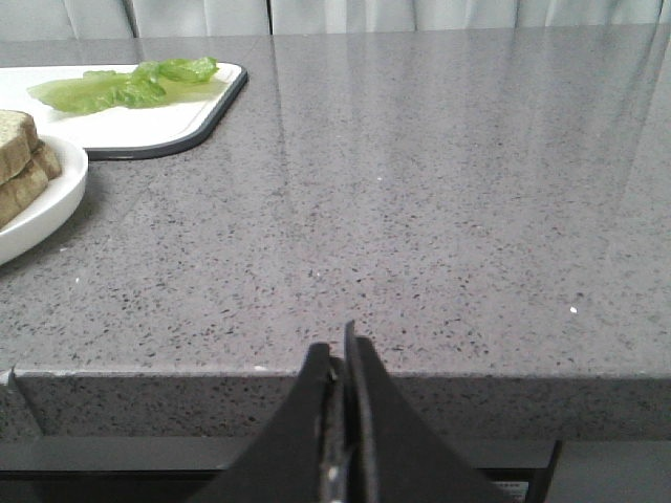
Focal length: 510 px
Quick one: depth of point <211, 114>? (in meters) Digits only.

0.426

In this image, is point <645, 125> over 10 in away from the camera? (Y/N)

Y

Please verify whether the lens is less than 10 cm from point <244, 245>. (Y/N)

N

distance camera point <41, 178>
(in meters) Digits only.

0.319

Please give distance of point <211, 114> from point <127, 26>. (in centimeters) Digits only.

41.5

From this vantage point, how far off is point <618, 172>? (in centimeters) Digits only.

32.8

